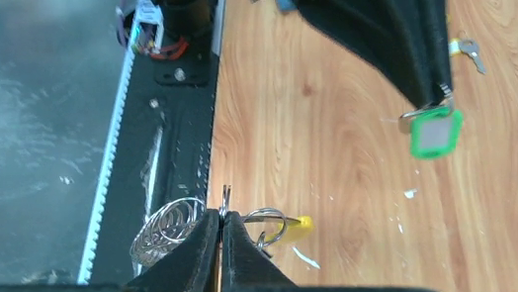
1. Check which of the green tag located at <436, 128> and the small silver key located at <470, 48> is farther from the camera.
the small silver key
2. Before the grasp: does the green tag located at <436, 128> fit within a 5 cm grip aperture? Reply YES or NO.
YES
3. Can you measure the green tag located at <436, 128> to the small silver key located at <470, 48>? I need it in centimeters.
40.5 cm
